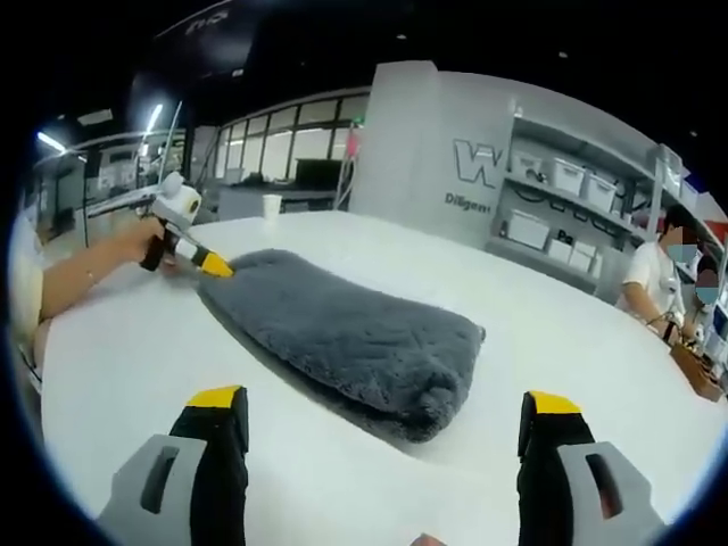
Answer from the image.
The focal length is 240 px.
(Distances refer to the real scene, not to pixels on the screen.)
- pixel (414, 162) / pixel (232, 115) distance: 509.1 centimeters
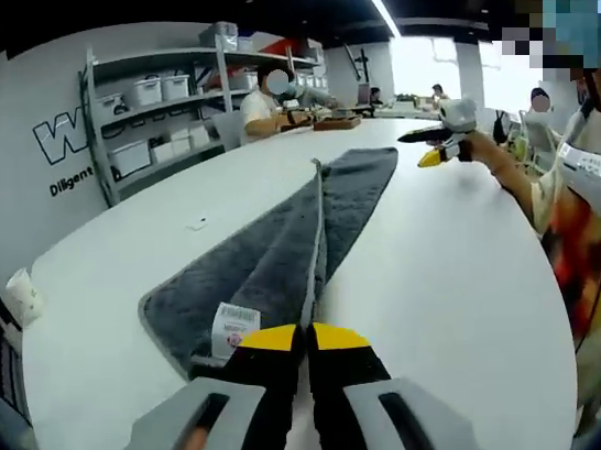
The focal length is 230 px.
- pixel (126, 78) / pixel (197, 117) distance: 117.7 centimeters
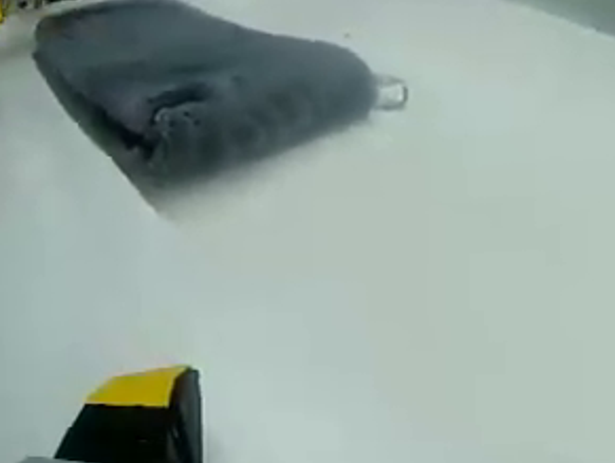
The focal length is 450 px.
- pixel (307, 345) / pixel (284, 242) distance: 5.9 centimeters
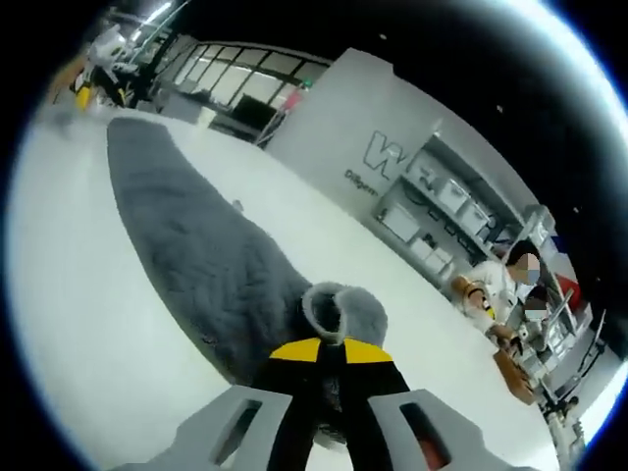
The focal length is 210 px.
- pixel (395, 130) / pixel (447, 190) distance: 114.2 centimeters
